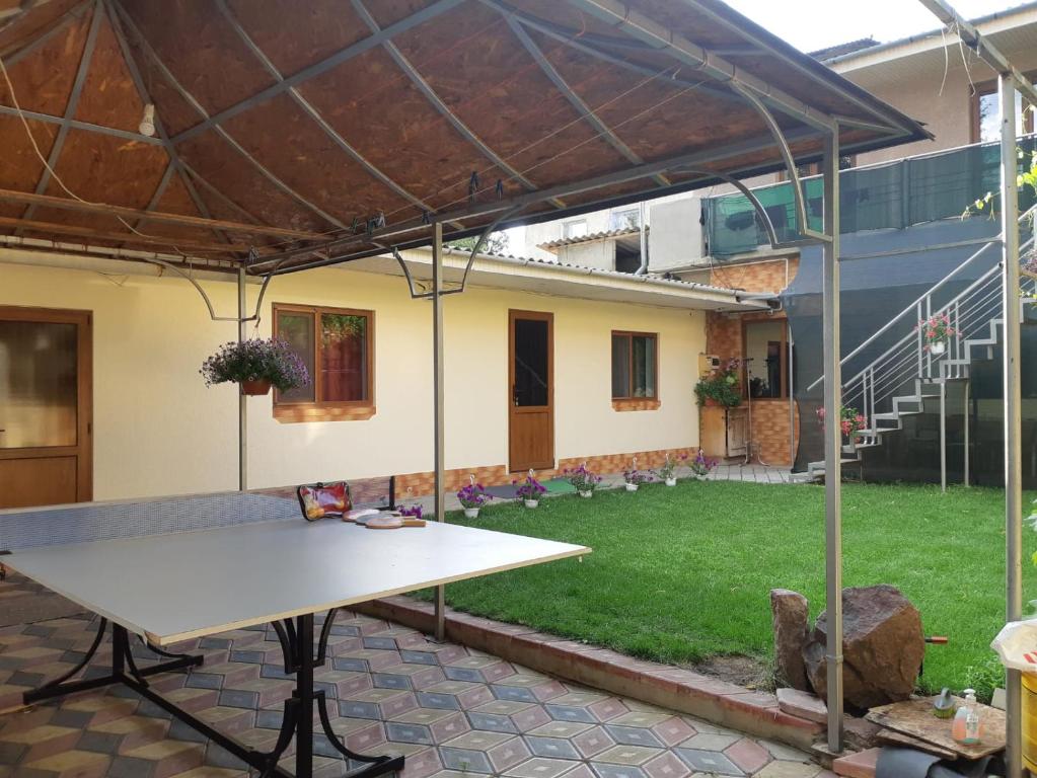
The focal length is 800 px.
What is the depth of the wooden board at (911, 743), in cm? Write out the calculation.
Edge pixels: (875, 737), (956, 754)
Real size ≈ 29.3 cm
Size in pixels = sqrt((956 - 875)^2 + (754 - 737)^2) = 83 px
Depth = focal length * real size / size in pixels = 800 * 29.3 / 83 = 282.4 cm
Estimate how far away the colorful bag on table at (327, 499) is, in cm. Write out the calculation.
Edge pixels: (298, 503), (350, 496)
Real size ≈ 29.5 cm
Size in pixels = sqrt((350 - 298)^2 + (503 - 496)^2) = 52 px
Depth = focal length * real size / size in pixels = 800 * 29.5 / 52 = 453.8 cm
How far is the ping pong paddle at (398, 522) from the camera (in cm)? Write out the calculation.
Edge pixels: (362, 524), (425, 520)
Real size ≈ 32.7 cm
Size in pixels = sqrt((425 - 362)^2 + (524 - 520)^2) = 63 px
Depth = focal length * real size / size in pixels = 800 * 32.7 / 63 = 415.2 cm
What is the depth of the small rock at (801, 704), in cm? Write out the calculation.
Edge pixels: (775, 697), (827, 712)
Real size ≈ 21.8 cm
Size in pixels = sqrt((827 - 775)^2 + (712 - 697)^2) = 54 px
Depth = focal length * real size / size in pixels = 800 * 21.8 / 54 = 323.0 cm
